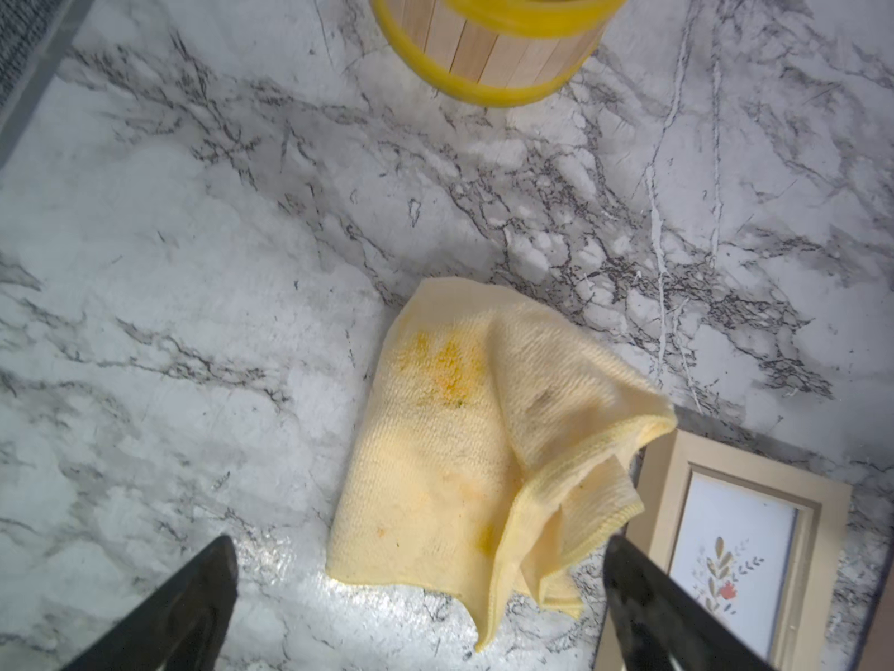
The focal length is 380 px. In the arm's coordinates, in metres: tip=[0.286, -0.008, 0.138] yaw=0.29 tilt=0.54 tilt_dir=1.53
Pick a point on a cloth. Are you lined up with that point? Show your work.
Cloth: at (474, 443)
Where the gripper would land: (371, 452)
Offset right in the picture ~ 0.049 m
Offset up in the picture ~ 0.006 m
Picture right, in the arm's axes = (cos(yaw), sin(yaw)) = (cos(0.29), sin(0.29)) = (0.958, 0.286)
Picture up, in the arm's axes = (-sin(yaw), cos(yaw)) = (-0.286, 0.958)
Move = offset right * picture right + offset up * picture up = 0.049 * (0.958, 0.286) + 0.006 * (-0.286, 0.958) = (0.045, 0.020) m
Goal = tip + move = (0.286, -0.008) + (0.045, 0.020) = (0.331, 0.012) m
Length of the move = sqrt(0.045**2 + 0.020**2) = 0.049 m
Lined up (within 0.02 m)? 0.049 >= 0.02, so no
